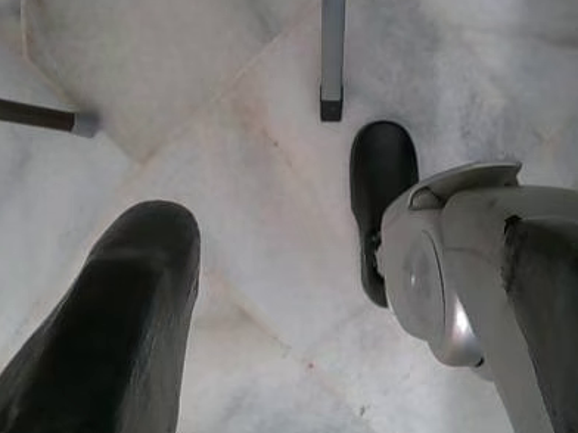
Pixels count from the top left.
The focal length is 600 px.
* **pixel (454, 120) depth value (centimetres):** 62.4
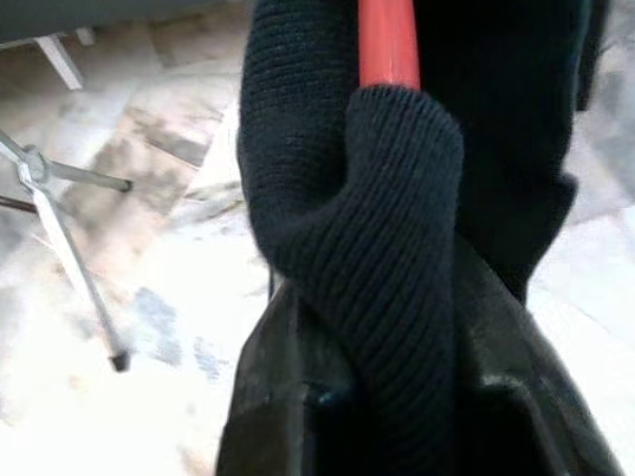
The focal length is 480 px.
* **pixel (13, 449) depth value (centimetres):** 81.0
